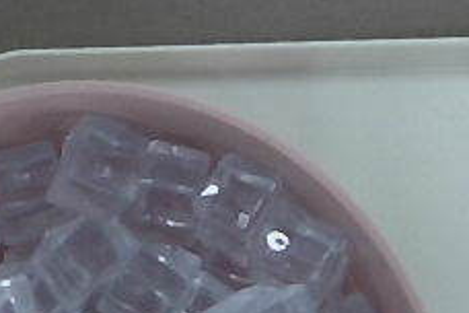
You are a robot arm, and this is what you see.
Q1. What's the minimum gripper opening that fits around the ice at x=101, y=163?
A1. 2.4 cm

Q2. What's the camera's distance to the ice at x=101, y=163?
A2. 28.0 cm

